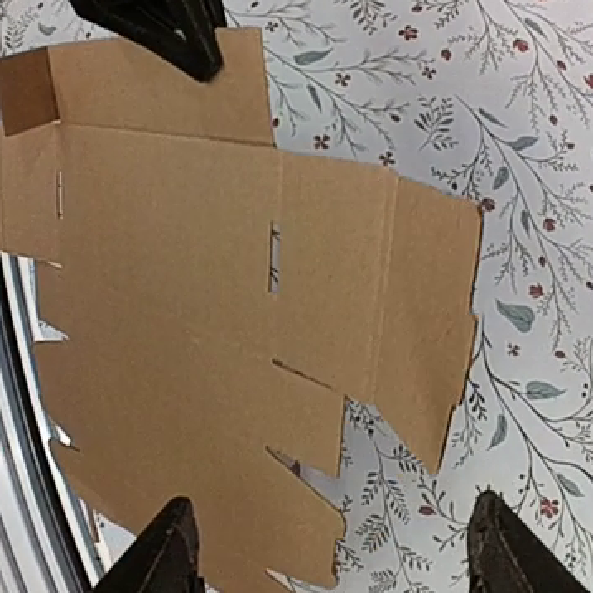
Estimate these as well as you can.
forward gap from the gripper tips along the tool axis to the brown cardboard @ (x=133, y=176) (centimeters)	19
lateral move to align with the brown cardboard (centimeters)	10 left
